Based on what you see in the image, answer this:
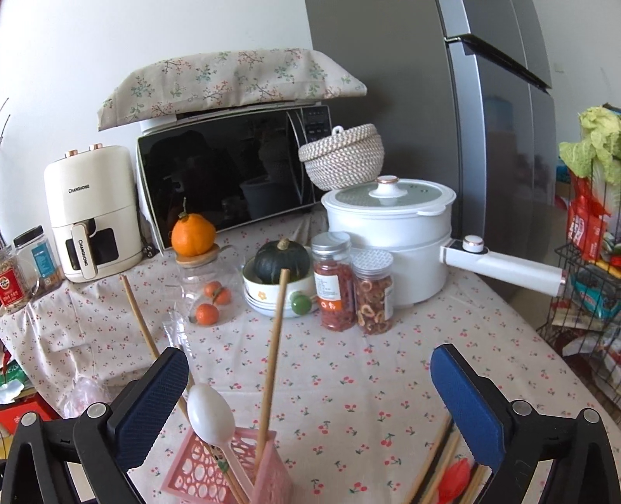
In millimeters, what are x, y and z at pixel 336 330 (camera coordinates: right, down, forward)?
(39, 111, 452)

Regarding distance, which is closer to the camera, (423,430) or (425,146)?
(423,430)

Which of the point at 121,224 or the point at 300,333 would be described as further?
the point at 121,224

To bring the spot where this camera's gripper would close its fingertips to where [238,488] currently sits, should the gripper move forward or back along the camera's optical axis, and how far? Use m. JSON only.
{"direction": "forward", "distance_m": 0.053}

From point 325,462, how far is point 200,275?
367 mm

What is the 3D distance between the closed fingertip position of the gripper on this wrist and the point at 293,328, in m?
0.353

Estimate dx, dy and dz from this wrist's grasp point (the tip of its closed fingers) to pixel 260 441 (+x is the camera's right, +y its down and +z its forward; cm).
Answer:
(-4.0, 10.0, 5.4)

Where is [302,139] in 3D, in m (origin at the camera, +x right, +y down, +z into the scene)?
(-0.023, -0.278, 0.620)

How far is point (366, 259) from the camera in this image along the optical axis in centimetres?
40.2

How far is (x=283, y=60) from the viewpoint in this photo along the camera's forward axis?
528 millimetres

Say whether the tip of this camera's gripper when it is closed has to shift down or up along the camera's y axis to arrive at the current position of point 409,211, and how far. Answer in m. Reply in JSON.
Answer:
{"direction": "up", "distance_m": 0.107}

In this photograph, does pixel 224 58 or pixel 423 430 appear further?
pixel 224 58

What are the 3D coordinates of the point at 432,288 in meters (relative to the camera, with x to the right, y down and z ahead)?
(0.208, 0.047, 0.465)

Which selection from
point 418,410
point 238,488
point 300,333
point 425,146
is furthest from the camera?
point 425,146

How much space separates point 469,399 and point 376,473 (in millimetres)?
229

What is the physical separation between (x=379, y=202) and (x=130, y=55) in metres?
0.874

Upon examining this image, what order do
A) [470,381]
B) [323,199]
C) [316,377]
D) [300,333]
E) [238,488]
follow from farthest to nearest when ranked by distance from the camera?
[323,199] > [300,333] > [316,377] > [238,488] > [470,381]

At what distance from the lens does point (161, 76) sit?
0.415 metres

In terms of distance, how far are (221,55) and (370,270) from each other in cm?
51.9

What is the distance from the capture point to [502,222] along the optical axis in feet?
2.112

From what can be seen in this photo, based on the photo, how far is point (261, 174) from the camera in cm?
62.4

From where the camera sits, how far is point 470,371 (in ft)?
0.272

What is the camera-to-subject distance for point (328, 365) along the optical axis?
386mm

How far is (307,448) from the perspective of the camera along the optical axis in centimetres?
26.8

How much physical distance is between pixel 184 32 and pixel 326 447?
110.1 centimetres

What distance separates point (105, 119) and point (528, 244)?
1.274 metres

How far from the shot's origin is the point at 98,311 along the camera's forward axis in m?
0.520
